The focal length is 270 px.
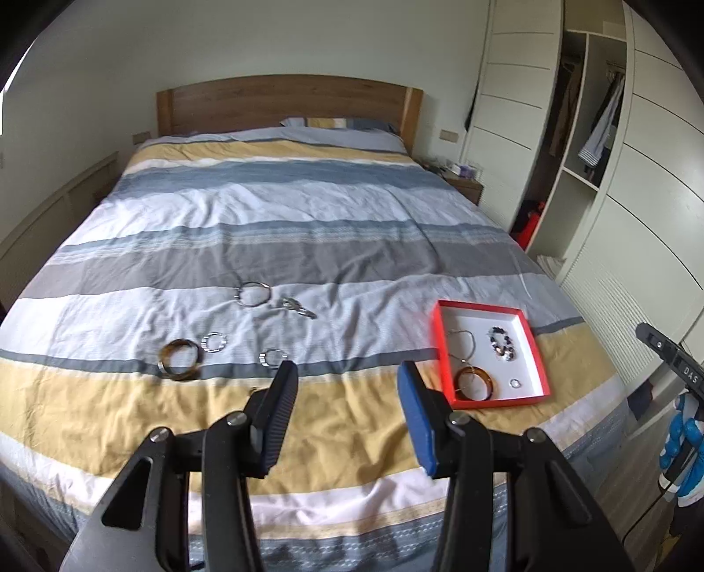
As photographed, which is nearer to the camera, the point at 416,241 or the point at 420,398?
the point at 420,398

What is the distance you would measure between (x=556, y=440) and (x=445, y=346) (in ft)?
0.91

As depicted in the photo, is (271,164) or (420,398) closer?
(420,398)

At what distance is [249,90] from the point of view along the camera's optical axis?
1.28 m

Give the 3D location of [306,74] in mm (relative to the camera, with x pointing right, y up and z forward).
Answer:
(-271, 1428, 1291)

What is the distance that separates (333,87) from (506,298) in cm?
166.6

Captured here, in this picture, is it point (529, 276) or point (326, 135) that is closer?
point (529, 276)

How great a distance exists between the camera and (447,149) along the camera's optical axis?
6.099ft

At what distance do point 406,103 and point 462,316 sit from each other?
1728 mm

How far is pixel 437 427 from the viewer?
0.07 meters

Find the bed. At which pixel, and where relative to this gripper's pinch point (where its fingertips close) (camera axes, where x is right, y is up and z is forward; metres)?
(308,219), offset (-0.110, 0.247, 0.594)

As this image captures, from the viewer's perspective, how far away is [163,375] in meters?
0.33

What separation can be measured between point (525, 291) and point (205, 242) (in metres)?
0.82

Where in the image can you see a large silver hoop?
[253,292]

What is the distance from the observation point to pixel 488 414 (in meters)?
0.36

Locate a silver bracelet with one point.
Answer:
(214, 342)

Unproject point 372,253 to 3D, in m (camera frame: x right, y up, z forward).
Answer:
(0.055, 0.100, 0.625)

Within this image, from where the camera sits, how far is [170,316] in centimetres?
41.3

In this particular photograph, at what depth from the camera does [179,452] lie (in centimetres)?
6.1

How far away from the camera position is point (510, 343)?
466mm
